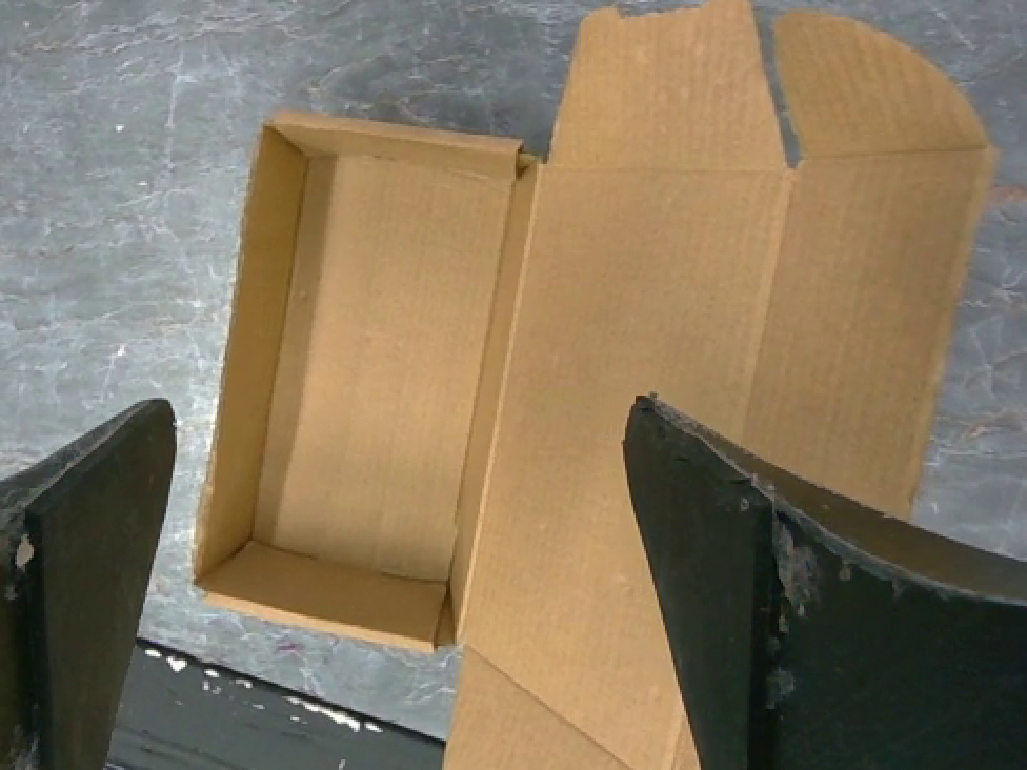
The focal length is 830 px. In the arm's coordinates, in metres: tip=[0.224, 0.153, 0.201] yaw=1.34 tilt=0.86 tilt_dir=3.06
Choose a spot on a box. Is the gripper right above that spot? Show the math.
Box: pixel (461, 308)
Where the gripper would land: (478, 350)
Error right in the picture ≈ -0.006 m
Error up in the picture ≈ 0.017 m
Picture right, in the arm's axes = (cos(yaw), sin(yaw)) = (cos(1.34), sin(1.34)) = (0.229, 0.973)
Picture up, in the arm's axes = (-sin(yaw), cos(yaw)) = (-0.973, 0.229)
Move = error right × picture right + error up × picture up = -0.006 × (0.229, 0.973) + 0.017 × (-0.973, 0.229) = (-0.018, -0.002) m
Goal = tip + move = (0.224, 0.153) + (-0.018, -0.002) = (0.206, 0.151) m
Distance to move = √((-0.018)² + (-0.002)²) = 0.018 m
Lined up (within 0.02 m)? 0.018 < 0.02, so yes
